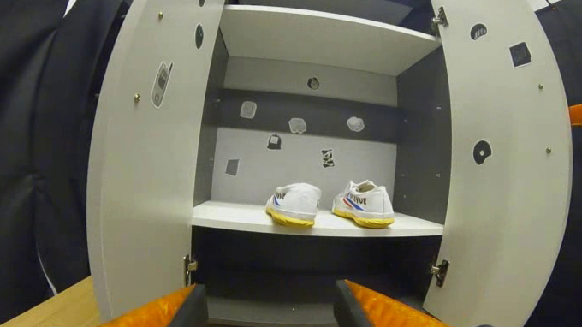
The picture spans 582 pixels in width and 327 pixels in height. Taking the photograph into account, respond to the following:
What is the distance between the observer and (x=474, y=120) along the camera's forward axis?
1.328ft

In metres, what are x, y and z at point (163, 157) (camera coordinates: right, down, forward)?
(-0.146, -0.008, 0.292)

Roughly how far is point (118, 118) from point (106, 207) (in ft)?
0.263

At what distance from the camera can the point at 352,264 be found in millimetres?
768

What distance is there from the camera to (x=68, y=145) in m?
0.775

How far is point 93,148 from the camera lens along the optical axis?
6.57 inches

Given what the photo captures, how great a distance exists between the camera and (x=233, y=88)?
69.8cm

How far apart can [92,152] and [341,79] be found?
0.688 metres

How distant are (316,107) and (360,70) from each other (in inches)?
7.49

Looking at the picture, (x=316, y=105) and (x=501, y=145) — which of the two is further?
(x=316, y=105)

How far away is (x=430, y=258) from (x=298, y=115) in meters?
0.519

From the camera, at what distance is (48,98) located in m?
0.701

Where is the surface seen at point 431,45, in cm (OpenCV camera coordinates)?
(33.0, -30.2, 51.8)

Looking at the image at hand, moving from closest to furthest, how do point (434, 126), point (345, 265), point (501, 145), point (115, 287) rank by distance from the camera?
point (115, 287), point (501, 145), point (434, 126), point (345, 265)

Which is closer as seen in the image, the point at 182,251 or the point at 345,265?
the point at 182,251

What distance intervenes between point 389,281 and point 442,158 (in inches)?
15.77

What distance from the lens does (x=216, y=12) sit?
16.60 inches

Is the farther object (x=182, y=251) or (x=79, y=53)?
(x=79, y=53)

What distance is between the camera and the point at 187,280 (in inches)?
15.88

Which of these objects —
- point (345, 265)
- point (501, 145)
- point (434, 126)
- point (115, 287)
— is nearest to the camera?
point (115, 287)

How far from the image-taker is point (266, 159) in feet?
2.351

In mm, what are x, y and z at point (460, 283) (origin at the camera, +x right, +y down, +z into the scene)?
(311, 243, 381)

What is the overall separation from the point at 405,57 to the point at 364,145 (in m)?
0.297
